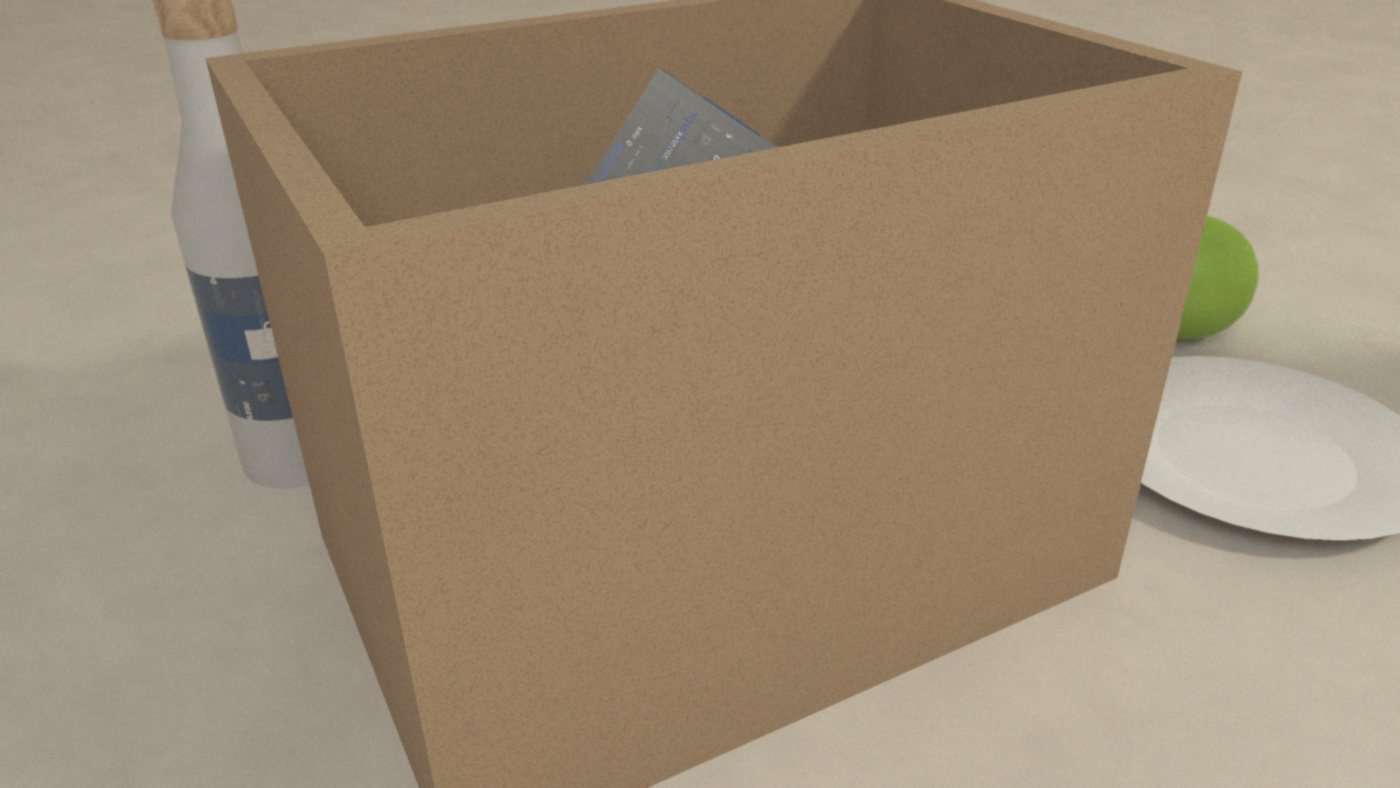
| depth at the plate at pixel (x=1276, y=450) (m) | 0.55 |
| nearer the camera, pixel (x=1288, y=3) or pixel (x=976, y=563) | pixel (x=976, y=563) |
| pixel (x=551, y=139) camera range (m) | 0.46 |
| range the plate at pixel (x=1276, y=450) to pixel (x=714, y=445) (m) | 0.37 |
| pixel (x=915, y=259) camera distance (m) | 0.33 |
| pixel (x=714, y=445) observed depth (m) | 0.32 |
